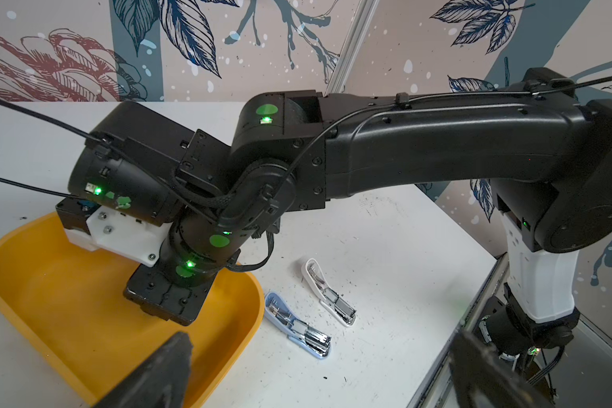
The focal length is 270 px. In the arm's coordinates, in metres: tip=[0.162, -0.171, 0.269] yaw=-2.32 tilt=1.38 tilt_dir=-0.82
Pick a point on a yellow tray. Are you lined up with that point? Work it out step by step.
Yellow tray: pixel (55, 286)
Spot straight below the gripper: below the image
Gap right in the image ≈ -0.210 m
Gap up in the image ≈ 0.130 m
Image right, in the arm's axes = (cos(yaw), sin(yaw)) = (cos(-2.32), sin(-2.32)) = (-0.681, -0.732)
Image up, in the arm's axes = (-sin(yaw), cos(yaw)) = (0.732, -0.681)
Move = gap right × image right + gap up × image up = -0.210 × (-0.681, -0.732) + 0.130 × (0.732, -0.681) = (0.238, 0.065) m
Goal = tip + move = (0.162, -0.171) + (0.238, 0.065) = (0.400, -0.106) m
Distance to move = √(0.238² + 0.065²) = 0.247 m
Lined up (within 0.02 m)? 0.247 ≥ 0.02, so no
